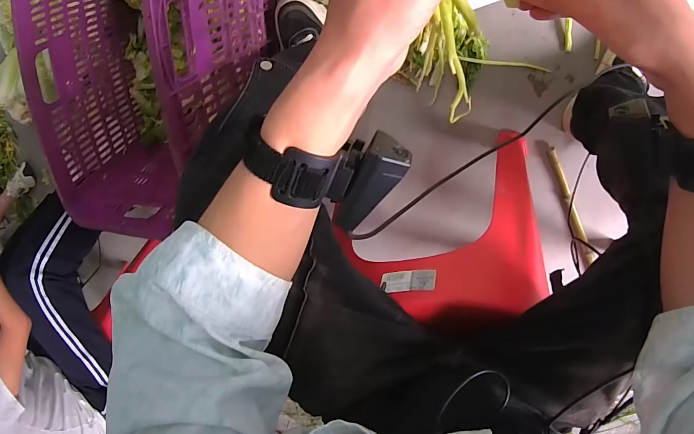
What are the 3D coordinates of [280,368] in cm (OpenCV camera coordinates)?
(-5.8, 12.1, 29.1)

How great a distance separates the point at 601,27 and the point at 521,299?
380mm

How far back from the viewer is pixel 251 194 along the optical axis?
23.1 centimetres

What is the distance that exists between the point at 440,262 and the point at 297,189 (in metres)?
0.321

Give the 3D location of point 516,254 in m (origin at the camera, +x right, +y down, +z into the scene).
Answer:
(0.236, 0.055, 0.498)

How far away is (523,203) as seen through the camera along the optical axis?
0.587m

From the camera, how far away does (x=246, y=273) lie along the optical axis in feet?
0.813

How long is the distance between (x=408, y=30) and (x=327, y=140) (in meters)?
0.078

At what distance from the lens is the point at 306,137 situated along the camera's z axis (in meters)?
0.214

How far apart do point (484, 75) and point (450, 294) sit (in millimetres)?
451

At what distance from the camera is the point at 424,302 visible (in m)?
0.461

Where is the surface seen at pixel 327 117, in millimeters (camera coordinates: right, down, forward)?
(-12, -55, 210)

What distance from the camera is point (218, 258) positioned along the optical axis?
0.789 ft

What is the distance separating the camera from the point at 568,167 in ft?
2.394

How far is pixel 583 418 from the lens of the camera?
329 millimetres

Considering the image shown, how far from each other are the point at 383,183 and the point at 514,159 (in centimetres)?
51.7

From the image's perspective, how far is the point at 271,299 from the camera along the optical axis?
269mm
